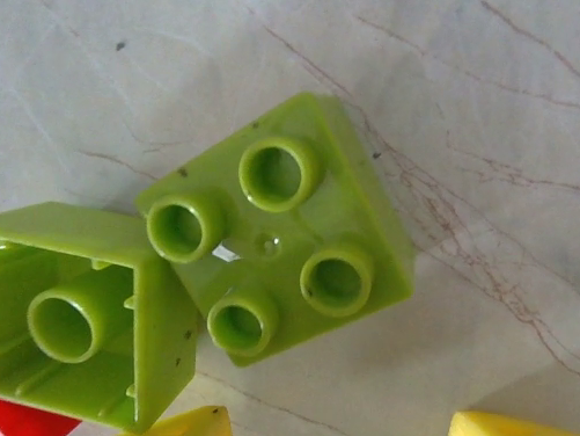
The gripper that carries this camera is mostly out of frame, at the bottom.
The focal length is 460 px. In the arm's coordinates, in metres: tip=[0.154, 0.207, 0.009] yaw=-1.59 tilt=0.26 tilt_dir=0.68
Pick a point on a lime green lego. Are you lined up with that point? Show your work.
Lime green lego: pixel (85, 318)
Where the gripper would land: (344, 423)
Error right in the picture ≈ -0.044 m
Error up in the picture ≈ 0.027 m
Picture right, in the arm's axes = (cos(yaw), sin(yaw)) = (cos(-1.59), sin(-1.59)) = (-0.019, -1.000)
Picture up, in the arm's axes = (-sin(yaw), cos(yaw)) = (1.000, -0.019)
Move = error right * picture right + error up * picture up = -0.044 * (-0.019, -1.000) + 0.027 * (1.000, -0.019) = (0.028, 0.043) m
New position = tip + move = (0.154, 0.207) + (0.028, 0.043) = (0.182, 0.250) m
Distance to move = sqrt(0.028^2 + 0.043^2) = 0.051 m
Lined up (within 0.02 m)? 0.051 >= 0.02, so no
